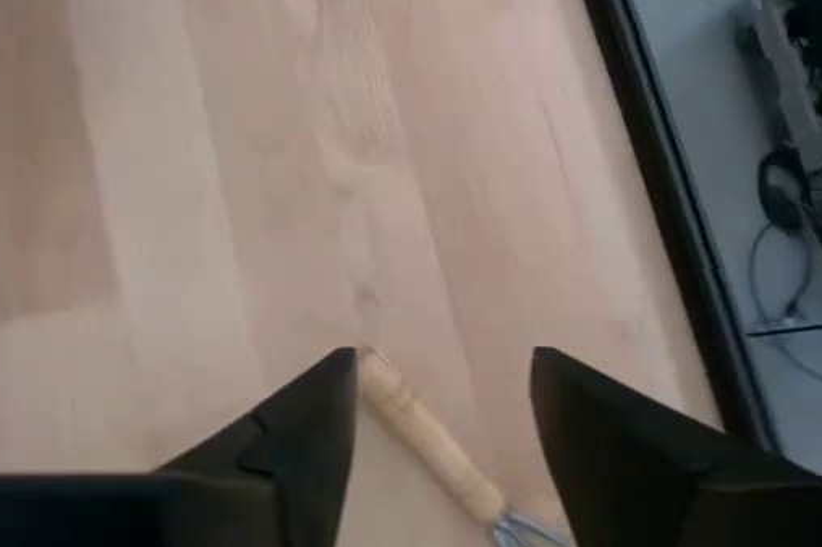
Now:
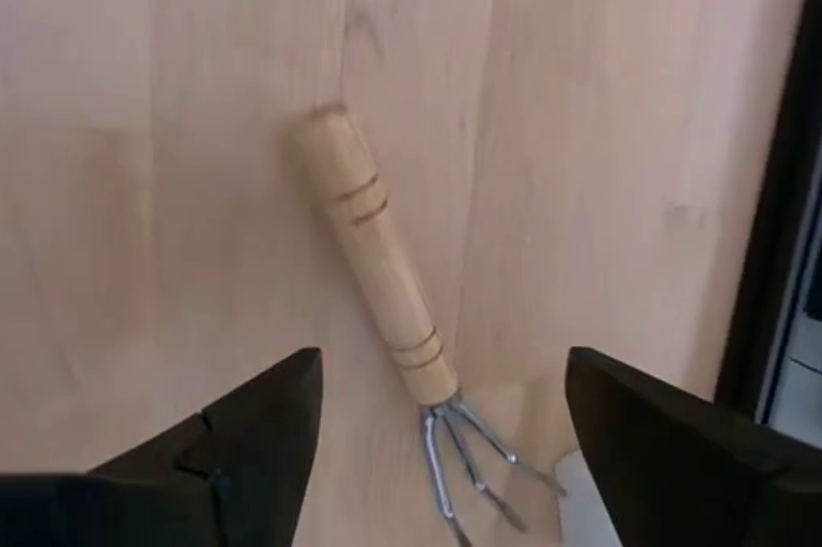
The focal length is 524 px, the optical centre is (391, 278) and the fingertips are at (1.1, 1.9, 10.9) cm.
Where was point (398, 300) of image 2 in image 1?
[442, 450]
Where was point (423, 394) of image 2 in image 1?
[482, 513]
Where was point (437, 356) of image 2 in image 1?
[482, 482]
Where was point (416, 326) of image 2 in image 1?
[460, 465]
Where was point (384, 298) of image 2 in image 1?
[432, 451]
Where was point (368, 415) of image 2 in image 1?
[450, 541]
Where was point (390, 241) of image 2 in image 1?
[425, 416]
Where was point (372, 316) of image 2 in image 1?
[428, 465]
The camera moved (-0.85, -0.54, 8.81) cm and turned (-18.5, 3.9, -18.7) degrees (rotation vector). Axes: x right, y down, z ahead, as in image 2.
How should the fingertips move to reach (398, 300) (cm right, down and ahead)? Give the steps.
In image 1: (442, 450)
Lens distortion: small
With the camera's turn undone = (442, 450) rotated by (18.5, -3.9, 18.7) degrees = (377, 279)
Disparity in x = 377 - 398 = -21 px
Pixels from centre = 377 - 391 = -14 px
Depth = (focal length * move right - pixels from centre * move ahead) / disparity = (524 * (-0.85) - (-14) * 8.81) / (-21) = (-445.4 - (-123.34)) / (-21) = -322.06 / (-21) = 15.3 cm
Right of the camera = (x - centre x) * depth / focal length = (398 - 391) * 15.3 / 524 = 0.2 cm
Down from the camera = (y - centre y) * depth / focal length = (300 - 278) * 15.3 / 524 = 0.6 cm
Offset = (right, down, depth) - fingertips = (0.2, 0.6, 15.3) - (1.1, 1.9, 10.9) = (-0.9, -1.3, 4.4) cm
Between the fingers? no
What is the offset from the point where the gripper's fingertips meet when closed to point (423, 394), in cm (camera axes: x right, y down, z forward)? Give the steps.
In image 1: (482, 513)
Lens distortion: small
With the camera's turn undone = (482, 513) rotated by (18.5, -3.9, 18.7) degrees = (393, 341)
Disparity in y = 341 - 394 = -53 px
Pixels from centre = 341 - 278 = 63 px
Depth = (focal length * move down - pixels from centre * move ahead) / disparity = (524 * (-0.54) - 63 * 8.81) / (-53) = (-282.96 - 555.03) / (-53) = -837.99 / (-53) = 15.8 cm
Right of the camera = (x - centre x) * depth / focal length = (423 - 391) * 15.8 / 524 = 1.0 cm
Down from the camera = (y - centre y) * depth / focal length = (394 - 278) * 15.8 / 524 = 3.5 cm
Offset = (right, down, depth) - fingertips = (1.0, 3.5, 15.8) - (1.1, 1.9, 10.9) = (-0.1, 1.6, 4.9) cm
Between the fingers? no
